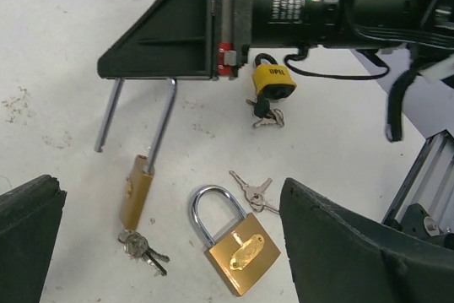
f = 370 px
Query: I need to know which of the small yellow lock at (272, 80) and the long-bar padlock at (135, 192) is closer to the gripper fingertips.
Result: The long-bar padlock is nearer.
